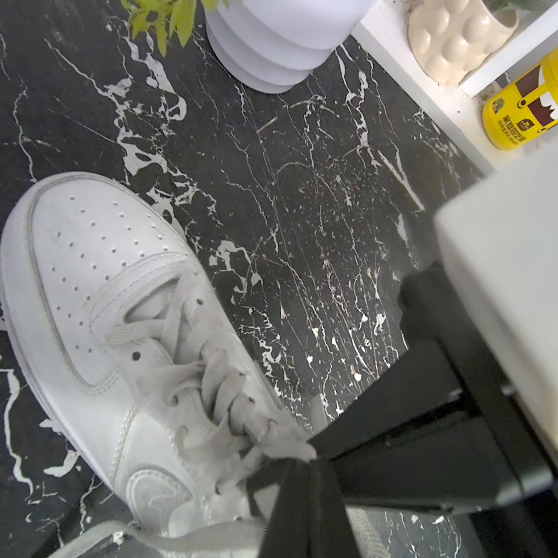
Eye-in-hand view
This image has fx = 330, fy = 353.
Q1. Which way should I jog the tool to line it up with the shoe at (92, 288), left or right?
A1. left

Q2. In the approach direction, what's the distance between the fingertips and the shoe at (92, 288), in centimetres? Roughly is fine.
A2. 7 centimetres

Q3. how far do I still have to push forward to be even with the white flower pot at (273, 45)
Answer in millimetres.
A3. 224 millimetres

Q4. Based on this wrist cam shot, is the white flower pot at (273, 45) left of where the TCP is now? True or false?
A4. true

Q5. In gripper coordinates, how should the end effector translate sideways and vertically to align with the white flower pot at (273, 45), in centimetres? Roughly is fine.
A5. 3 centimetres to the left; 13 centimetres up

